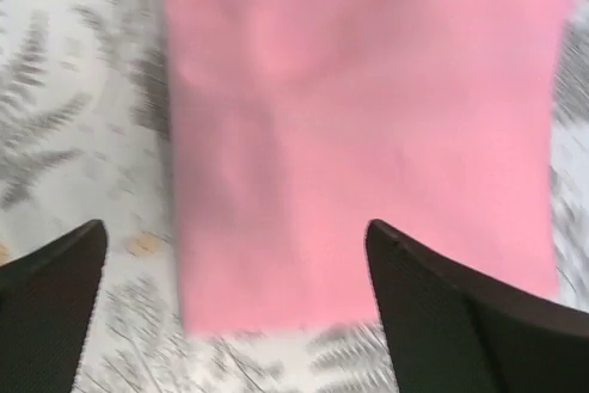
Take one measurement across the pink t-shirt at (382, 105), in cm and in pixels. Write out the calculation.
True size ~ 21.1 cm
Edges: (172, 105), (551, 105)
Size in pixels = 551 - 172 = 379 px
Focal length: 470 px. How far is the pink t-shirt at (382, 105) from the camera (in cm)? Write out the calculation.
Distance from the camera = focal length * true size / size in pixels = 470 * 21.1 / 379 = 26.2 cm
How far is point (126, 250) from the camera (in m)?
0.244
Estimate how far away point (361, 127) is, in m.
0.249
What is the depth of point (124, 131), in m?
0.236
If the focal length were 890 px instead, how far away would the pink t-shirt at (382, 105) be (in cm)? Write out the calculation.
Distance from the camera = focal length * true size / size in pixels = 890 * 21.1 / 379 = 49.5 cm
